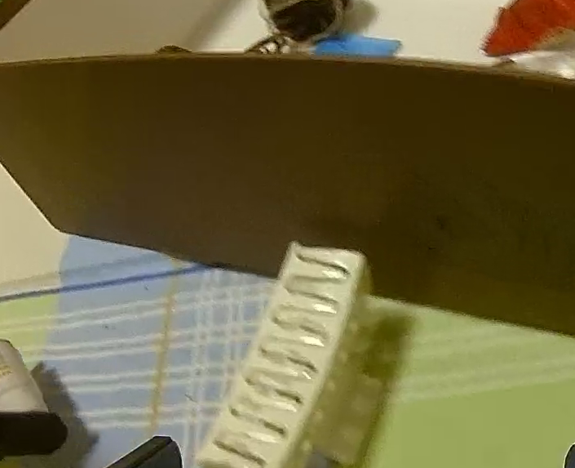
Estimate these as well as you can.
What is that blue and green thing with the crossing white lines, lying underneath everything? A plaid cloth
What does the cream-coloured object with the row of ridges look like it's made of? It looks like it is made of plastic.
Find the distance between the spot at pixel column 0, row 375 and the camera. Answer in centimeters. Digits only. 22.3
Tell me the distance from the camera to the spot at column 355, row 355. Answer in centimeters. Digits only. 21.6
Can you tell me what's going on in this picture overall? A cream-coloured ridged object sits on a blue and green plaid cloth, in front of a long brown panel that looks like the side of a box. Beyond the panel are parts of a dark brown item, something flat and blue, and something red. Dark tips and part of a white object show along the left and bottom edges.
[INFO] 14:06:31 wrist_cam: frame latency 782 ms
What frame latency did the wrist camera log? 782 ms
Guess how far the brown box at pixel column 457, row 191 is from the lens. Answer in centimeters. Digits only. 16.4
